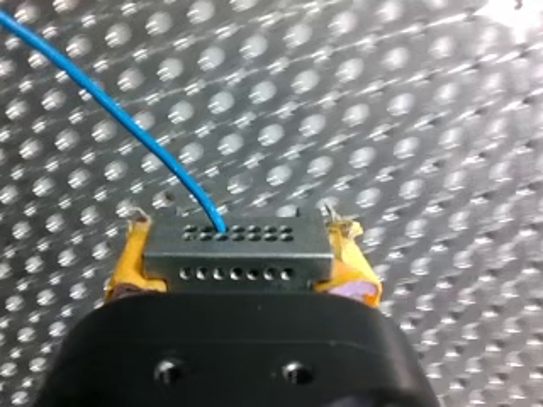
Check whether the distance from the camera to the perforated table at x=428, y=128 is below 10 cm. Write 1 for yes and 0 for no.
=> 0
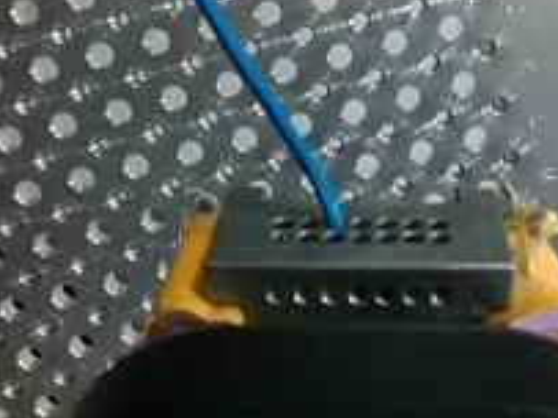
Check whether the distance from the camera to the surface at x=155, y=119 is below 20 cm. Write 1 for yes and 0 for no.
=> 0
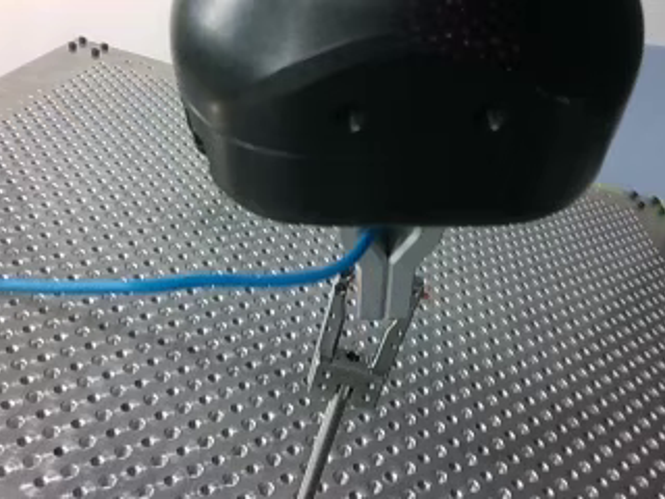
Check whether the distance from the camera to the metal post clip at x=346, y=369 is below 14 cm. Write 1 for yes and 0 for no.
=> 0
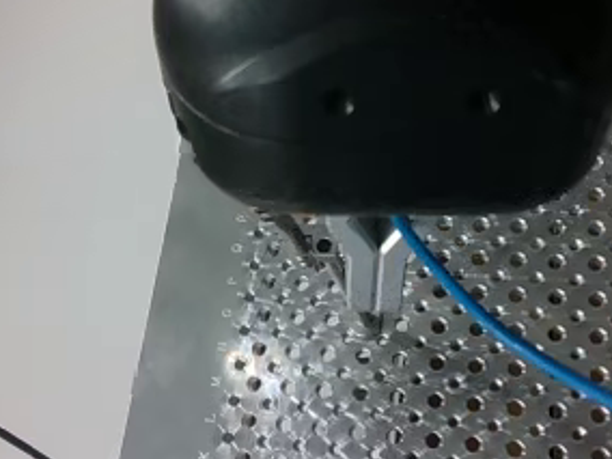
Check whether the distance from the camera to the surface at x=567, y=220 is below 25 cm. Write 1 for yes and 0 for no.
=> 0
